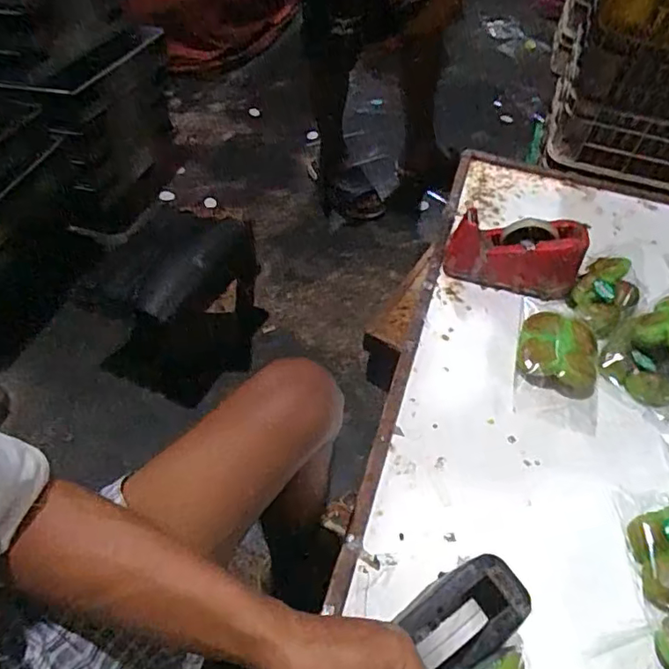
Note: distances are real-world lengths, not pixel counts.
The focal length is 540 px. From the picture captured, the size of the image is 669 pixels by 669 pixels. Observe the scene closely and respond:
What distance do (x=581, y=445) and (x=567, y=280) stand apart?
26.2cm

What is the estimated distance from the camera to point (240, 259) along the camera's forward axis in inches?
43.16

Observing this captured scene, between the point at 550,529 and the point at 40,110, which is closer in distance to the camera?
the point at 550,529

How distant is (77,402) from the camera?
1.06m

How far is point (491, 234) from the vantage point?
33.20 inches

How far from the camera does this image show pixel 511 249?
2.685 feet

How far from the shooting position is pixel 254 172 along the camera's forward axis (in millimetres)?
1655

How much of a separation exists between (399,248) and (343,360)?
1.154 ft

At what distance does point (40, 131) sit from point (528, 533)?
41.39 inches

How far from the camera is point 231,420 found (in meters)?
0.48

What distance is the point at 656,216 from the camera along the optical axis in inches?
38.28

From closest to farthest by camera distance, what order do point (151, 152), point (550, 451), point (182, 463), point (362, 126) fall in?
point (182, 463), point (550, 451), point (151, 152), point (362, 126)

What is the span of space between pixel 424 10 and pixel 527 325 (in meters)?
0.73

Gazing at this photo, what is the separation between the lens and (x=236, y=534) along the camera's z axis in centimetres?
49.7

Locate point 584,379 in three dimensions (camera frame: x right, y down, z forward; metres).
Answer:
(0.342, 0.062, 0.745)

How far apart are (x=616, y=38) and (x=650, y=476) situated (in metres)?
0.73

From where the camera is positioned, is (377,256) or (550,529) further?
(377,256)

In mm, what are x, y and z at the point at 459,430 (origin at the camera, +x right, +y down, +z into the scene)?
(166, 126, 719)

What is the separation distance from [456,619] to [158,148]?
1126 mm

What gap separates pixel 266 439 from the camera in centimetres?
47.9

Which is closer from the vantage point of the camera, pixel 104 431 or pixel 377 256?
pixel 104 431

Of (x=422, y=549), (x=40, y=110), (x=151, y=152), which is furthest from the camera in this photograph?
(x=151, y=152)

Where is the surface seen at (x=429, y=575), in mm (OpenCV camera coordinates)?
(107, 272, 614)
